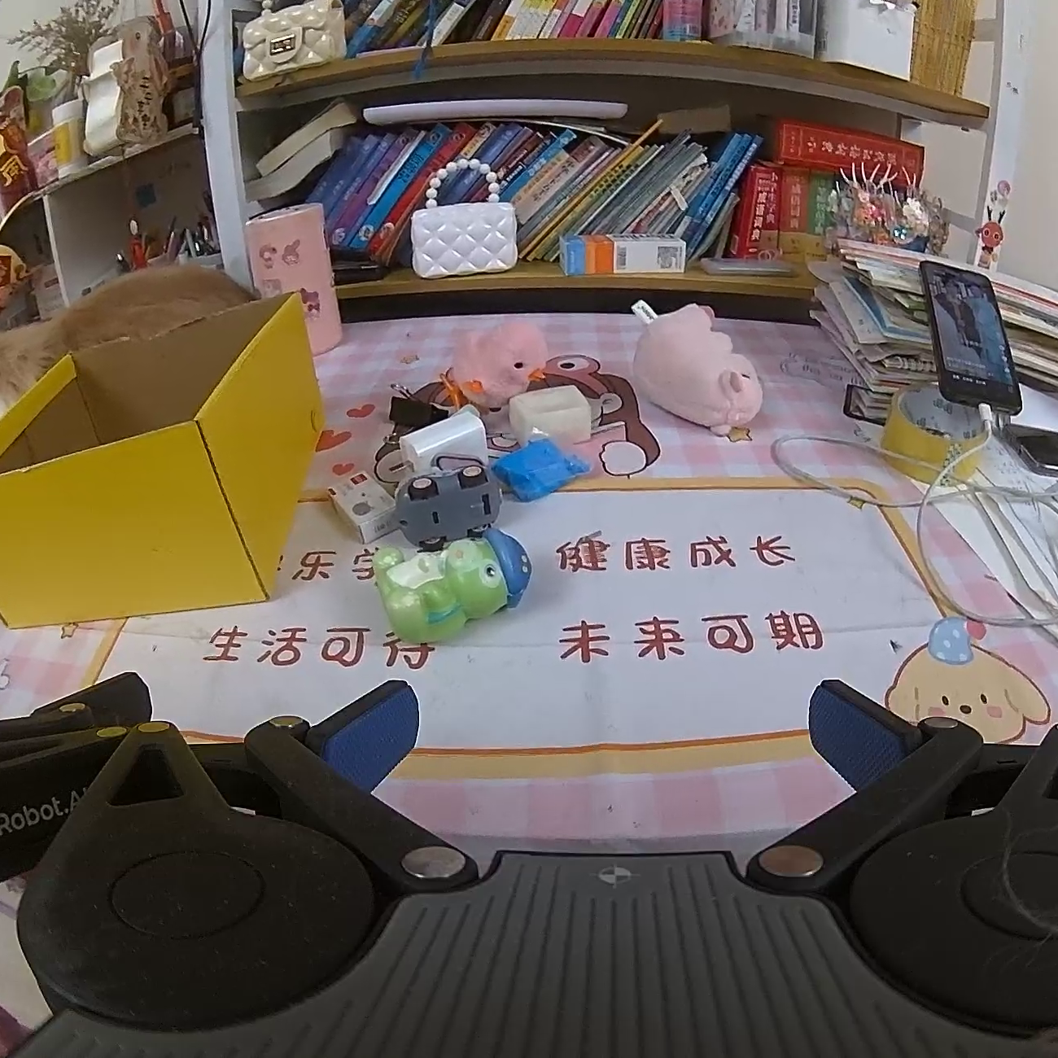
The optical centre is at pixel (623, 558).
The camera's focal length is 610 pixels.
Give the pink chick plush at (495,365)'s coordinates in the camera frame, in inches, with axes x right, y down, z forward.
(-3.2, -4.9, 16.3)
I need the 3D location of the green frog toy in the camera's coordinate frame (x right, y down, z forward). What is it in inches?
(-3.3, 1.0, 10.8)
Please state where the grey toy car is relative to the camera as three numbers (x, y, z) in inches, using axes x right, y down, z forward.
(-3.8, -0.7, 13.2)
